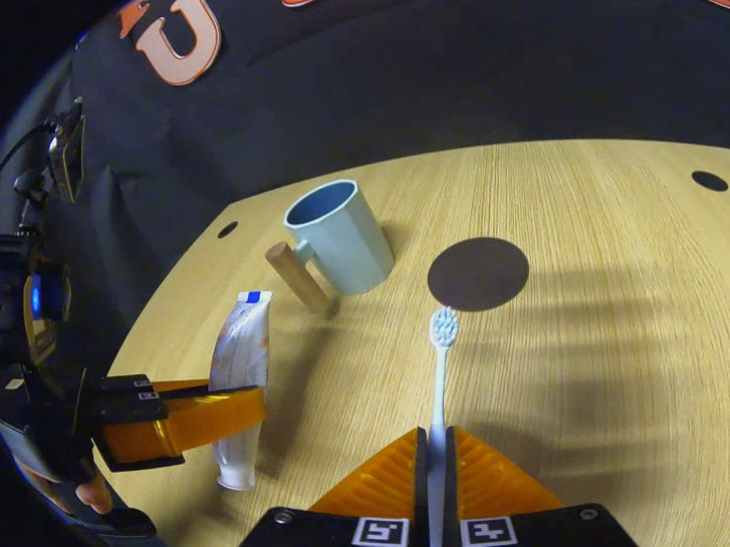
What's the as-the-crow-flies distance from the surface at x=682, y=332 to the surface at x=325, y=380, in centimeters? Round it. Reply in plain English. Roughly 29 cm.
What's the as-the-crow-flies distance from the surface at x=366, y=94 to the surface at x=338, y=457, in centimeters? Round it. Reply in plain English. Roughly 52 cm.
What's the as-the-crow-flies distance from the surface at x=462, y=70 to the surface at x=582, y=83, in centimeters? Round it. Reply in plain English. Roughly 17 cm.
